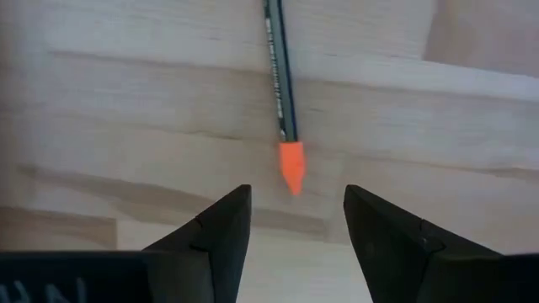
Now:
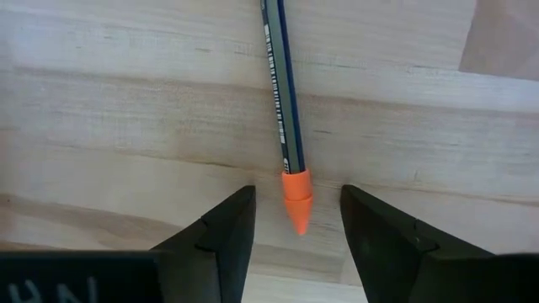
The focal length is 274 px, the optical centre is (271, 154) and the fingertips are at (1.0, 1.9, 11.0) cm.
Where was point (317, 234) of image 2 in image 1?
[309, 198]
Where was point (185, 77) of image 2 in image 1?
[195, 61]
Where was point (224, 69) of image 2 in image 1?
[229, 55]
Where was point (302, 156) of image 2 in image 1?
[296, 128]
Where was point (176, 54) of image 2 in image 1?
[187, 41]
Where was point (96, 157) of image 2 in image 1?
[113, 130]
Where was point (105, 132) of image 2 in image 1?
[122, 108]
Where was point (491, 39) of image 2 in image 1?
[445, 35]
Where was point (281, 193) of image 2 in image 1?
[277, 161]
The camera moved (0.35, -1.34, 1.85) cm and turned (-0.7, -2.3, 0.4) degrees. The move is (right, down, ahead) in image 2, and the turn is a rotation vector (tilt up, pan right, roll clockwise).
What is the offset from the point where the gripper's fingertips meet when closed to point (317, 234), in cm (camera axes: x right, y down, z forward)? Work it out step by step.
Same point in image 1: (309, 198)
Lens distortion: small
Corrected for the turn = (309, 198) rotated by (0.7, 2.3, -0.4) degrees = (320, 195)
Shift in y = 195 - 234 = -39 px
Pixels from centre = 195 - 154 = 41 px
Depth = (focal length * move down - pixels from centre * move ahead) / shift = (274 * (-1.34) - 41 * 1.85) / (-39) = (-367.16 - 75.85) / (-39) = -443.01 / (-39) = 11.4 cm
Right of the camera = (x - centre x) * depth / focal length = (317 - 271) * 11.4 / 274 = 1.9 cm
Down from the camera = (y - centre y) * depth / focal length = (234 - 154) * 11.4 / 274 = 3.3 cm
Offset = (right, down, depth) - fingertips = (1.9, 3.3, 11.4) - (1.0, 1.9, 11.0) = (0.9, 1.4, 0.4) cm
Between the fingers? maybe
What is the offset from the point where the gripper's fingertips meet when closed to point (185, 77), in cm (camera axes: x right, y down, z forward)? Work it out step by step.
Same point in image 1: (195, 61)
Lens distortion: small
Corrected for the turn = (195, 61) rotated by (0.7, 2.3, -0.4) degrees = (206, 59)
Shift in x = 206 - 185 = 21 px
Pixels from centre = 206 - 271 = -65 px
Depth = (focal length * move right - pixels from centre * move ahead) / shift = (274 * 0.35 - (-65) * 1.85) / 21 = (95.9 - (-120.25)) / 21 = 216.15 / 21 = 10.3 cm
Right of the camera = (x - centre x) * depth / focal length = (185 - 271) * 10.3 / 274 = -3.2 cm
Down from the camera = (y - centre y) * depth / focal length = (77 - 154) * 10.3 / 274 = -2.9 cm
Offset = (right, down, depth) - fingertips = (-3.2, -2.9, 10.3) - (1.0, 1.9, 11.0) = (-4.2, -4.8, -0.7) cm
Between the fingers? no
